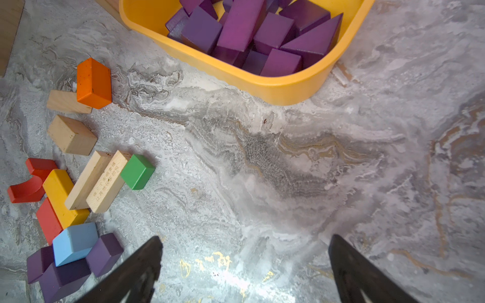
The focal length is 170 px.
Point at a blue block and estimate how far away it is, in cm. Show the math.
Position in the image: (74, 242)
Opposite edges: (69, 226), (80, 259)
Apparent size = √((80 - 69)² + (259 - 226)²) = 35 px
Physical size ≈ 3.9 cm
Depth = focal length × physical size / apparent size = 170 × 3.9 / 35 = 18.9 cm
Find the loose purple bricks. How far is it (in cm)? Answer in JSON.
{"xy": [105, 253], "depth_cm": 19.6}
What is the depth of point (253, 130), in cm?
18.5
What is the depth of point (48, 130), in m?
0.25
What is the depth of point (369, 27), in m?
0.17
